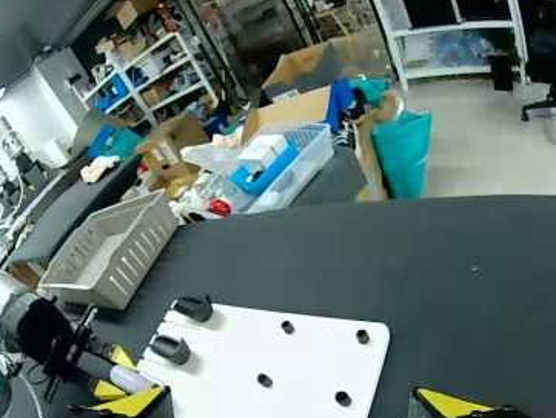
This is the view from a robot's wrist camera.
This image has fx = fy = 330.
Now determine: point (241, 202) or point (476, 79), which is farther from the camera?
It would be point (476, 79).

By what amount is point (296, 8) deeper than point (418, 141)?
That's about 2.31 meters.

Please give distance of point (287, 133) from point (241, 202).
Somewhere around 0.23 meters.

